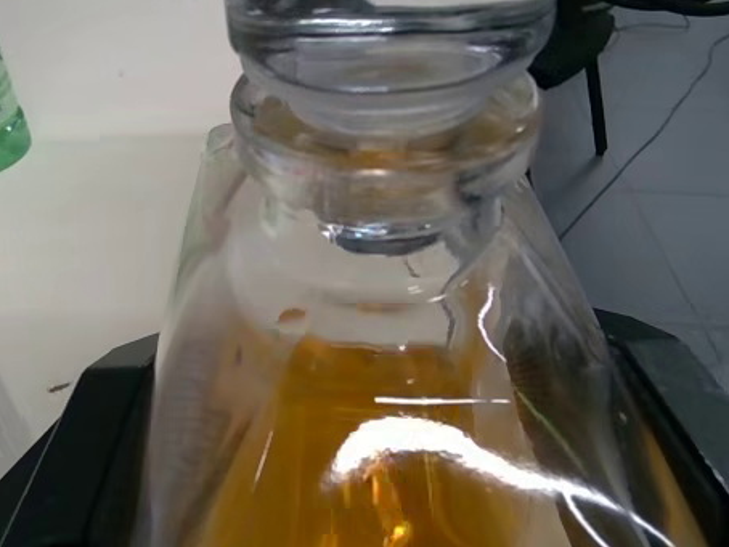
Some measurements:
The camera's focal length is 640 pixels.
From where the picture was taken, point (607,355) is about 7.7 centimetres away.
Seen from the camera, point (65,427) lies at a depth of 6.5 centimetres.
Relative to the camera, point (103,474) sits at a depth of 6.0 centimetres.
The depth of point (32,462) is 6.3 centimetres.
Comparing point (609,356) with point (79,512), the object at greater depth is point (609,356).
From where the picture was taken, point (109,366) is about 7.6 centimetres away.
The 3D distance between point (79,512) and point (607,355) comes to 6.0 centimetres.
